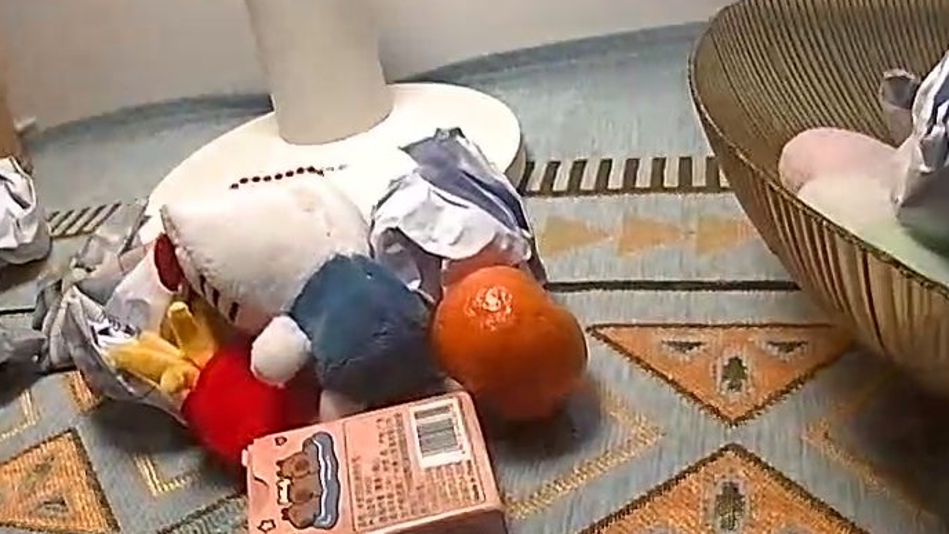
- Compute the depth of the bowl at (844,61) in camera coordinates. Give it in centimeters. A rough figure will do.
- 26 centimeters or so.
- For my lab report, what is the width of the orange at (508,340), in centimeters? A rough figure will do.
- Maybe 4 centimeters.
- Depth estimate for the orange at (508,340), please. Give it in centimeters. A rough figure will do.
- The depth is 20 centimeters.
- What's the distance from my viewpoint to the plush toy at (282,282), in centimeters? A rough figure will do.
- Somewhere near 21 centimeters.
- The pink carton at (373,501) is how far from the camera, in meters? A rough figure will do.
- About 0.18 meters.
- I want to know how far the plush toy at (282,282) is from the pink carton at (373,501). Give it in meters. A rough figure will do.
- That's roughly 0.07 meters.
